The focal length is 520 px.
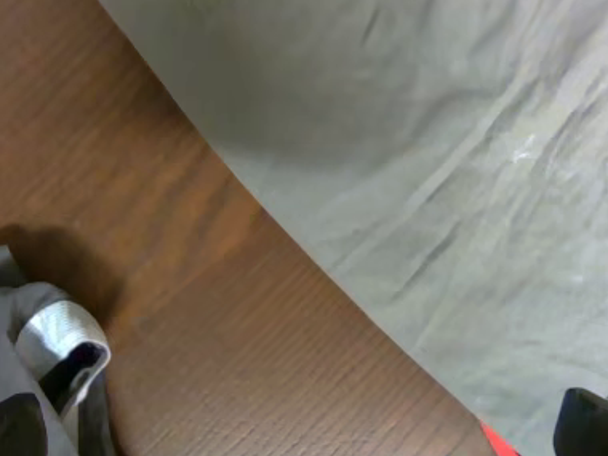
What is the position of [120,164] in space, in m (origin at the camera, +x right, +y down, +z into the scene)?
(-0.095, -0.033, 0.270)

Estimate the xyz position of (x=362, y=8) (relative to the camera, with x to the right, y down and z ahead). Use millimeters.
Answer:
(27, -103, 247)

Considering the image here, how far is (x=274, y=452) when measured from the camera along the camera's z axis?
0.843 ft

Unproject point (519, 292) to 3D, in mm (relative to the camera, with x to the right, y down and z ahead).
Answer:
(101, 30, 244)

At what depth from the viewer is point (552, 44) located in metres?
0.249

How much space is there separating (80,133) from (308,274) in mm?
140

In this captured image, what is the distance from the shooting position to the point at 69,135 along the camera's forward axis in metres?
0.270

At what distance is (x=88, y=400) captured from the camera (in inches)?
9.74

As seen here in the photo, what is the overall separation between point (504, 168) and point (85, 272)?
0.698ft

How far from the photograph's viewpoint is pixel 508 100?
247mm

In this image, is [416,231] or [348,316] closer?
[416,231]

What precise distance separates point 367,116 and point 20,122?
0.180 m

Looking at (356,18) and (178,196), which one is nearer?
(356,18)

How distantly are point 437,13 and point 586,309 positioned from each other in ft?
0.513

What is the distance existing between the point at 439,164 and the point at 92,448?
0.697 ft

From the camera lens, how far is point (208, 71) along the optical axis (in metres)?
0.257

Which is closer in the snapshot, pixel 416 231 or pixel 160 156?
pixel 416 231

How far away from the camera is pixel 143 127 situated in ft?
0.895

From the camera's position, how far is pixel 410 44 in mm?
247

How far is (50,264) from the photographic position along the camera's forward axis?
0.859 ft

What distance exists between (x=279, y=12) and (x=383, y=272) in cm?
13.3
